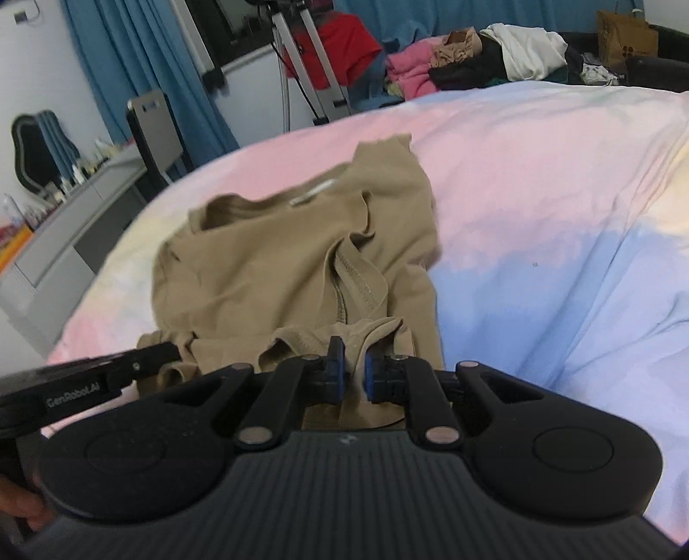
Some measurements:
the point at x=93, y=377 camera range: 6.1 in
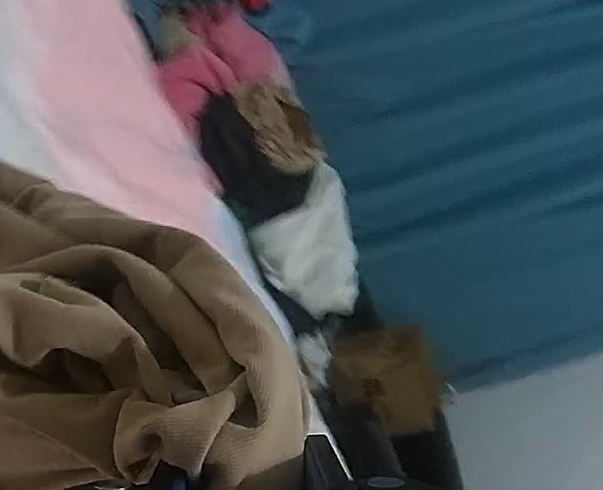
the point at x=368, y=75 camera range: 66.8 in
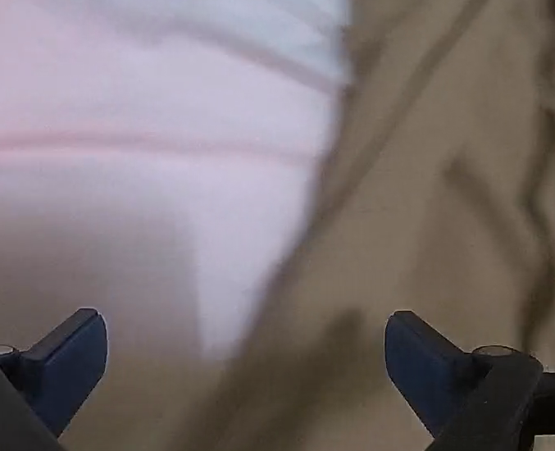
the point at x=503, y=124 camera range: 9.0 in
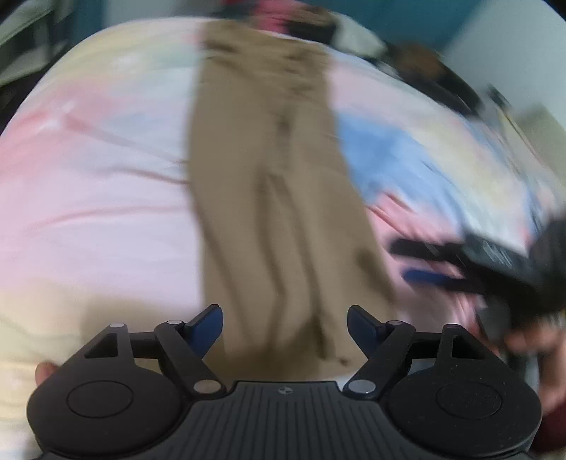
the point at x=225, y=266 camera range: 8.8 in
